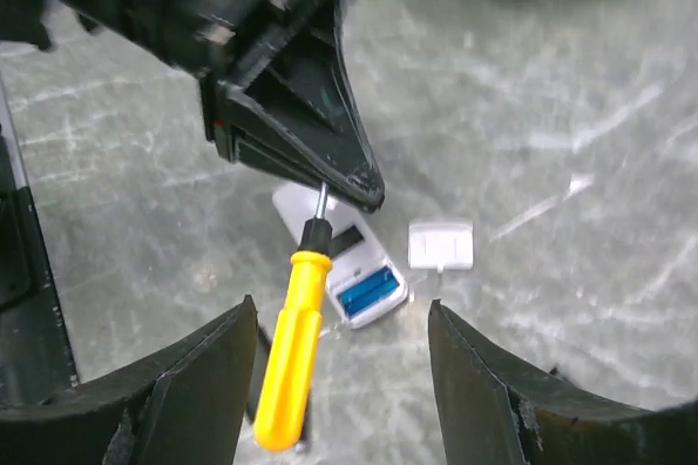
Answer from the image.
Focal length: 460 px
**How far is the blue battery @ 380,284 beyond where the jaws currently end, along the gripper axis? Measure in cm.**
12 cm along the approach axis.

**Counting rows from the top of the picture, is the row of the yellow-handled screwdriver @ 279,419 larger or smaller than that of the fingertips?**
The row number is larger for the yellow-handled screwdriver @ 279,419.

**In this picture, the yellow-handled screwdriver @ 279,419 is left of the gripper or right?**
Left, I think.

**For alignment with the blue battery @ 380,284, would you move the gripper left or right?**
Right.

